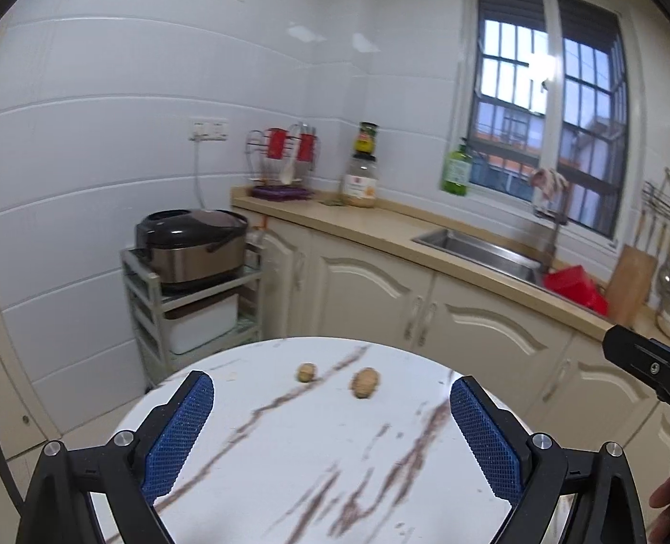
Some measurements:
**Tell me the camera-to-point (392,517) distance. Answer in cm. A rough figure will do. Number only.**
22

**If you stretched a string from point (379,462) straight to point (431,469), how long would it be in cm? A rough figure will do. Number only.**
6

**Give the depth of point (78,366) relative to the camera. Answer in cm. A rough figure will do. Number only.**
81

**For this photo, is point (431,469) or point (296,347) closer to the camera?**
point (431,469)

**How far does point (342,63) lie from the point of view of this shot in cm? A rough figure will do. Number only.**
125

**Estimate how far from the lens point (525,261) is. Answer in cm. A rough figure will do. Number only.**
104

